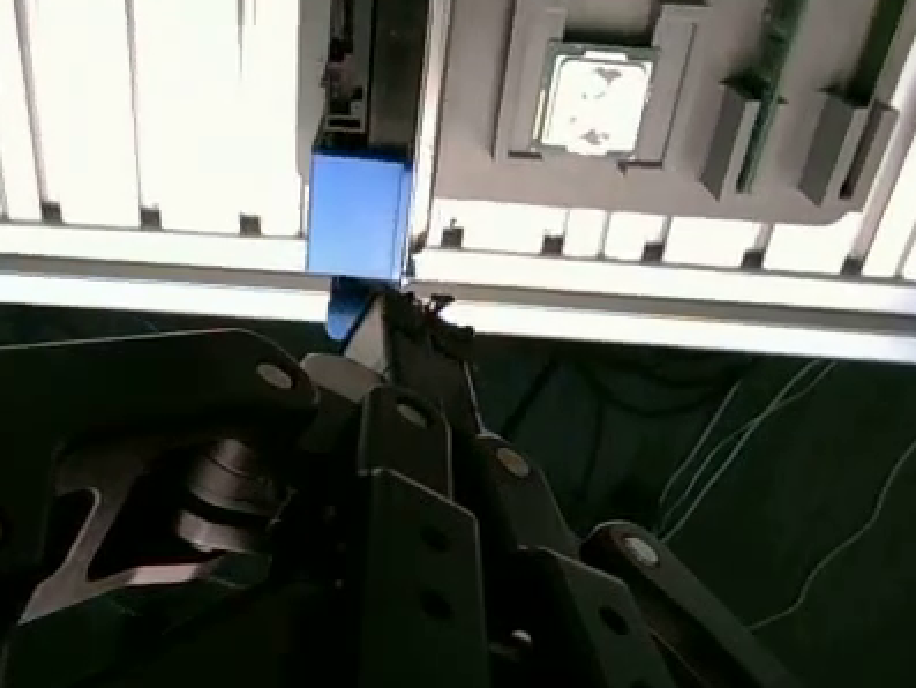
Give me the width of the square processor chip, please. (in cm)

approximately 3.5 cm

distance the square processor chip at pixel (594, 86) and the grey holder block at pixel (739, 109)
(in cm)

approximately 4.9 cm

